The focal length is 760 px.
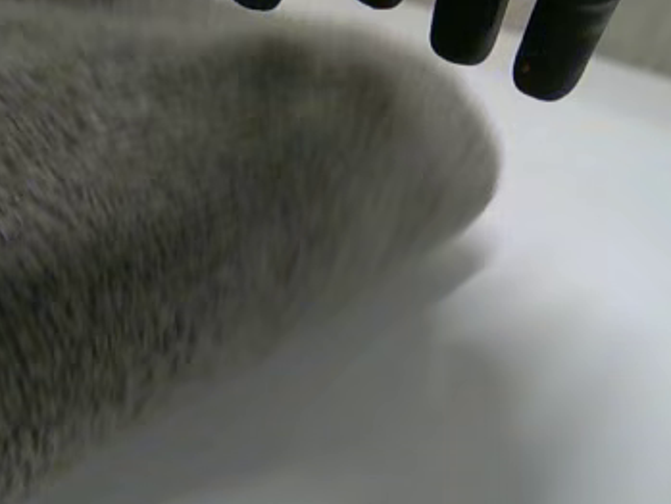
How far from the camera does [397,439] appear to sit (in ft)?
0.78

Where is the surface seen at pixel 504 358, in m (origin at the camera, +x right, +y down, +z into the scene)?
(0.059, 0.038, 0.279)

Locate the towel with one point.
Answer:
(162, 233)

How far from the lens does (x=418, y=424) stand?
24.4 cm

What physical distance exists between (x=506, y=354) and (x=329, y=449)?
0.275 feet

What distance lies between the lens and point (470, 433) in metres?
0.24

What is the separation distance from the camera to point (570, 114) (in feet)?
1.64

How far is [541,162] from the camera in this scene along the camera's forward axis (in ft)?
1.41

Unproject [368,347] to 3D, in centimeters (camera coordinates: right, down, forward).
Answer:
(1.1, 3.4, 27.1)

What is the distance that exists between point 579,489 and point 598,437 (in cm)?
2.5

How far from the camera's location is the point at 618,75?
588mm

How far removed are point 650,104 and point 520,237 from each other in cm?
24.4

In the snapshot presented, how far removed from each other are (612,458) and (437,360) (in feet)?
0.20

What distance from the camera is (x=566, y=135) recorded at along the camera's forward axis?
1.533 feet

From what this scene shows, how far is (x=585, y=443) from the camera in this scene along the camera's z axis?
9.82 inches
